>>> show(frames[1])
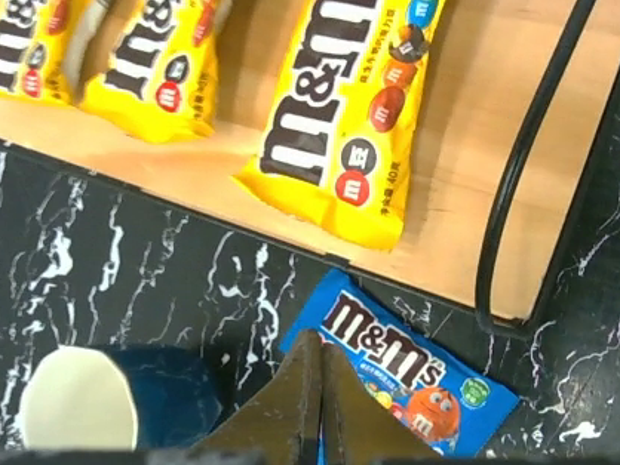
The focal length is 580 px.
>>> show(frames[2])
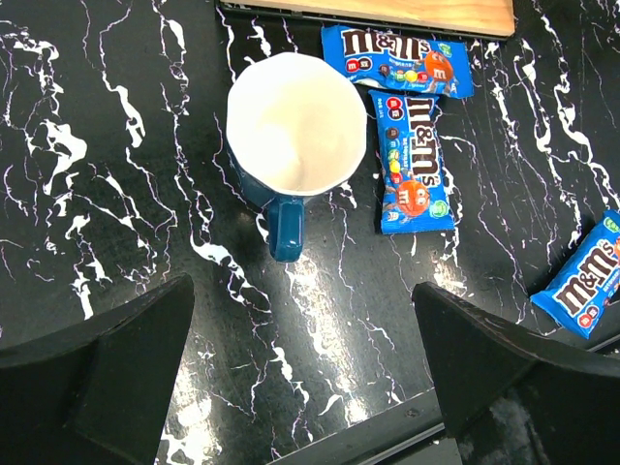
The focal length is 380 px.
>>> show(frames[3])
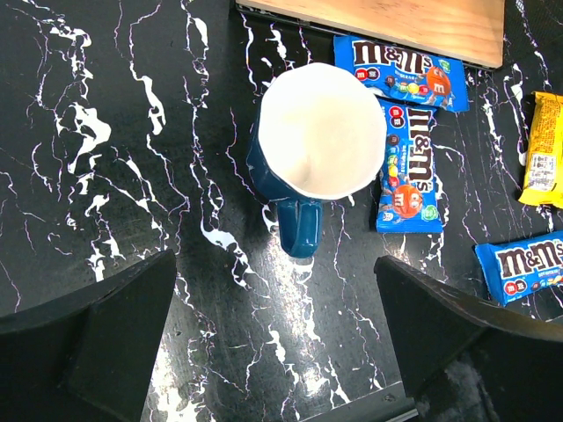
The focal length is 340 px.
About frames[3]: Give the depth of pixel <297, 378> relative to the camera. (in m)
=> 0.303 m
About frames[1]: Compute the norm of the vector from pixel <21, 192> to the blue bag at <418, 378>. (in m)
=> 0.372 m
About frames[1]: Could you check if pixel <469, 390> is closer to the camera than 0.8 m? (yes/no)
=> yes
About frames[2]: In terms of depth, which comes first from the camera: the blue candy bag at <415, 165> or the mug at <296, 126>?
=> the mug
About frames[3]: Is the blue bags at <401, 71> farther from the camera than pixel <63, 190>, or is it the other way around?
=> the blue bags at <401, 71>
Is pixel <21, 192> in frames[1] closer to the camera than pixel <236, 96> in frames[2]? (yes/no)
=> no
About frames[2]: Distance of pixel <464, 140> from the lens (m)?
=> 0.365 m
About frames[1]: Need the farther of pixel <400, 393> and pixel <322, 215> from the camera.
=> pixel <400, 393>
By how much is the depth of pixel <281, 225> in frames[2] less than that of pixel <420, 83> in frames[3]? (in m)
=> 0.112 m
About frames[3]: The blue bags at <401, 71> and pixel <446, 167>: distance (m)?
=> 0.109 m
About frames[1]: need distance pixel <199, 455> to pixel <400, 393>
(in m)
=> 0.322 m
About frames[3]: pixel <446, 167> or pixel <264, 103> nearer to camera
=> pixel <264, 103>
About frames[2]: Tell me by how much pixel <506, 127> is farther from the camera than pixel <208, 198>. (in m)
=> 0.066 m
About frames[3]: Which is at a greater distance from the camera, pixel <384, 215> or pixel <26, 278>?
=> pixel <384, 215>
